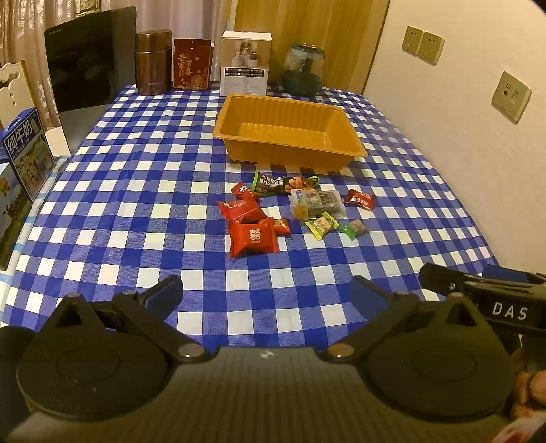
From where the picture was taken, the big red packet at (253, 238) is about 31.7 centimeters away.
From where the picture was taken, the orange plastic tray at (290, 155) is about 44.5 centimeters away.
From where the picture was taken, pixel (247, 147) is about 43.0 centimeters away.
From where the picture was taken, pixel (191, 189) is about 39.7 centimeters away.
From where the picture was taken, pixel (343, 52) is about 73.3 centimeters away.
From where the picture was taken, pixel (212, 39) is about 128.1 centimeters away.
